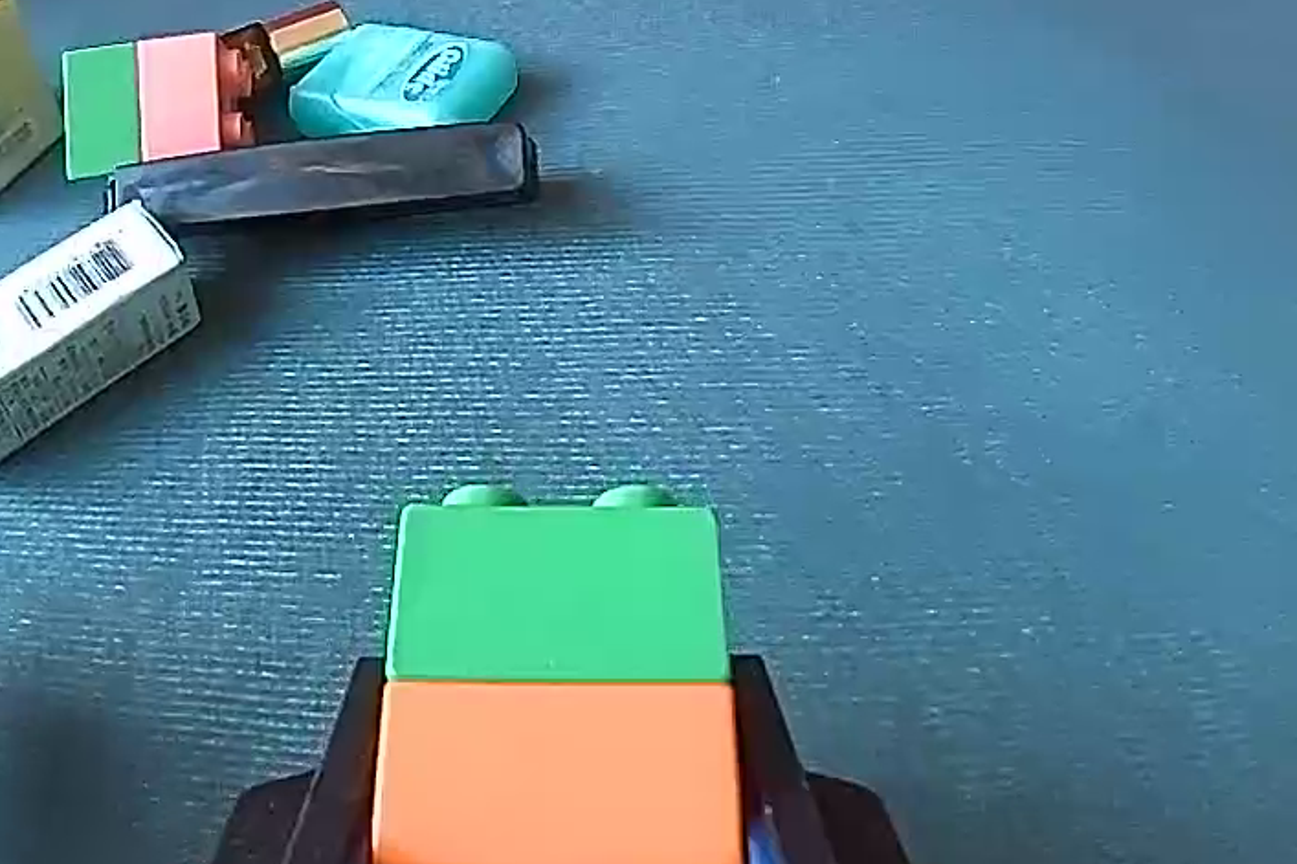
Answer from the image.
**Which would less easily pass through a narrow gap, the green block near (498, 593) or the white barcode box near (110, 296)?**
the white barcode box

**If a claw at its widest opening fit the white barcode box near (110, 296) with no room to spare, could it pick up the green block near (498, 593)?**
yes

